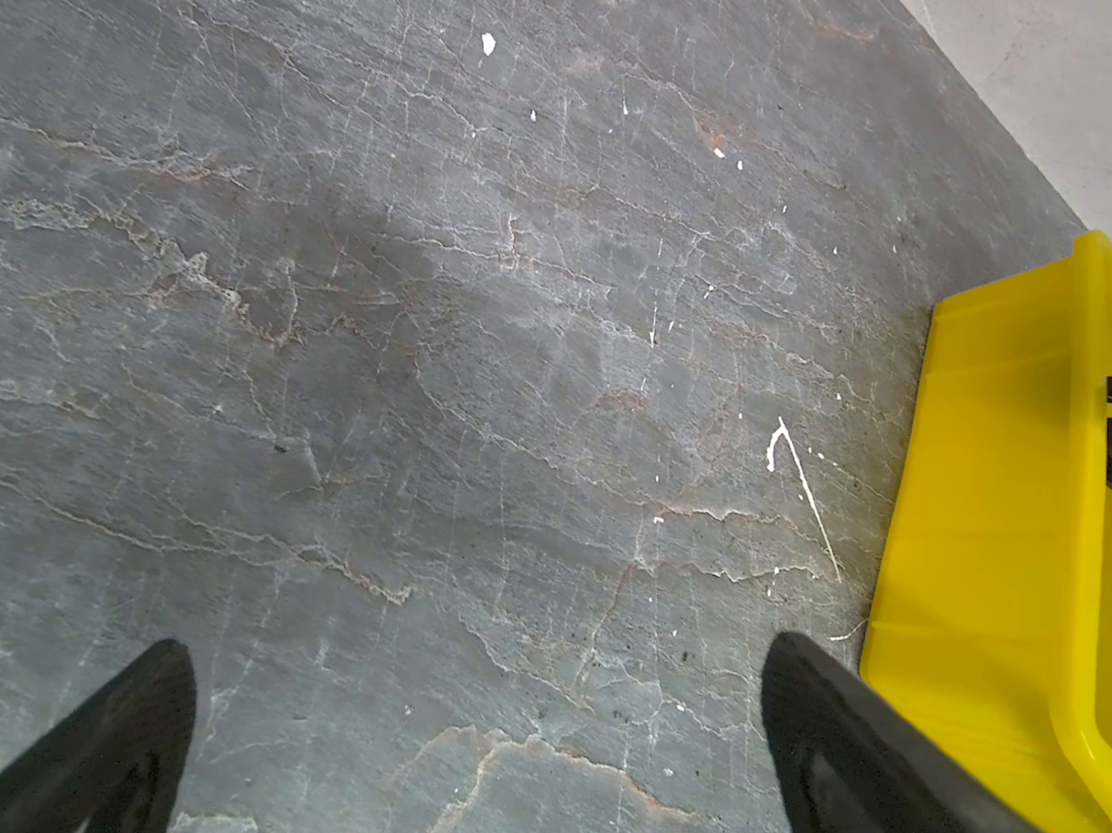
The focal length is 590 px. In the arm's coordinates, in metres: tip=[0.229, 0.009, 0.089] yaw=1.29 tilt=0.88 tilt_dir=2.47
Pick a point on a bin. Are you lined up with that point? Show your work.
Bin: pixel (986, 481)
Going straight down, the gripper lands at: (350, 641)
Offset right in the picture ≈ 0.261 m
Offset up in the picture ≈ 0.050 m
Picture right, in the arm's axes = (cos(yaw), sin(yaw)) = (cos(1.29), sin(1.29)) = (0.277, 0.961)
Picture up, in the arm's axes = (-sin(yaw), cos(yaw)) = (-0.961, 0.277)
Move = offset right × picture right + offset up × picture up = 0.261 × (0.277, 0.961) + 0.050 × (-0.961, 0.277) = (0.024, 0.265) m
New position = tip + move = (0.229, 0.009) + (0.024, 0.265) = (0.253, 0.274) m
Distance to move = √(0.024² + 0.265²) = 0.266 m
Lined up (within 0.02 m)? 0.266 ≥ 0.02, so no
